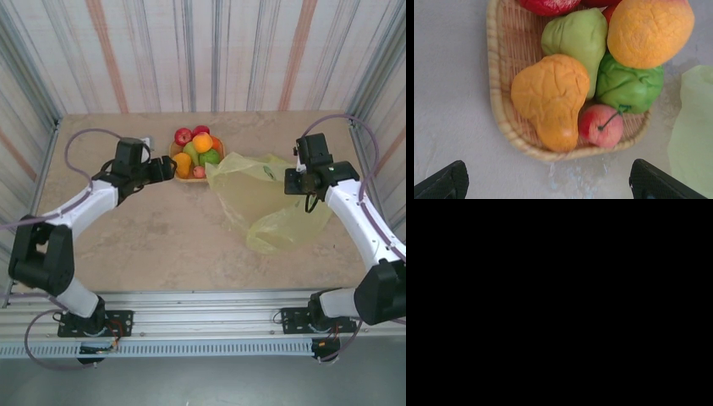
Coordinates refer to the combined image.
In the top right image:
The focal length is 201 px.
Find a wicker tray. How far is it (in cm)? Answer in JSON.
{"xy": [498, 113], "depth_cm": 17.3}
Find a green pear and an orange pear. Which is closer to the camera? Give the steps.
Green pear: at (578, 35), depth ≈ 17.5 cm
Orange pear: at (551, 99), depth ≈ 14.6 cm
Depths: 14.6 < 17.5
Closer to the camera: orange pear
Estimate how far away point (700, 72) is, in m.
0.362
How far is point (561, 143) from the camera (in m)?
0.168
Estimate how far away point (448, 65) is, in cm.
18.7
